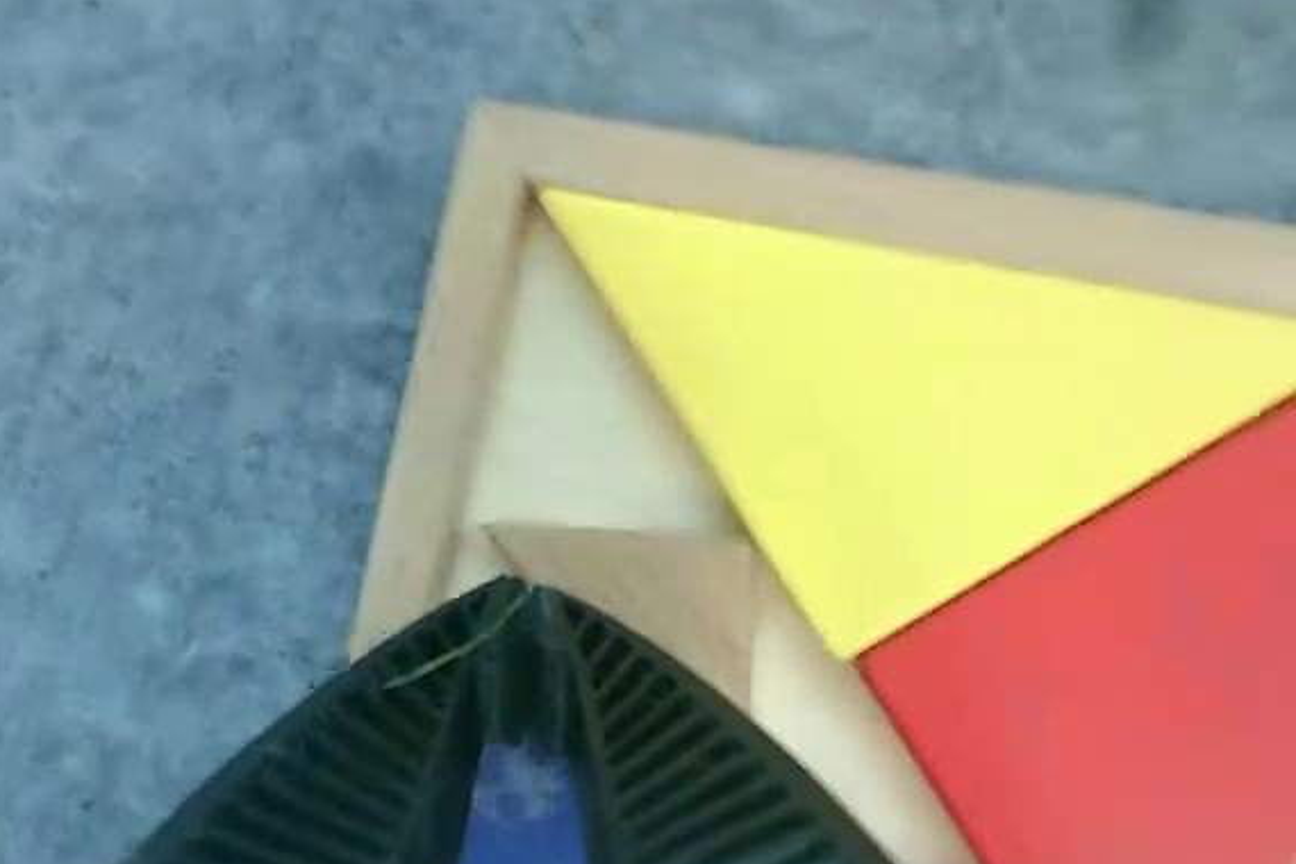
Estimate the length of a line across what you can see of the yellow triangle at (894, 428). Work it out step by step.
True size ≈ 4.8 cm
Endpoints: (855, 655), (925, 254)
Size in pixels = √((925 - 855)² + (655 - 254)²) = 407 px
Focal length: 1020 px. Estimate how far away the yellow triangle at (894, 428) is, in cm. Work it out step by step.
Depth = focal length · true size / size in pixels = 1020 · 4.8 / 407 = 12.0 cm
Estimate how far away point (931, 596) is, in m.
0.119
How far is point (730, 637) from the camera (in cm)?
12.7
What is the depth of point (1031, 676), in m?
0.116
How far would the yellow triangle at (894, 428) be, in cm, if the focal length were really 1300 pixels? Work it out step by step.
Depth = focal length · true size / size in pixels = 1300 · 4.8 / 407 = 15.3 cm
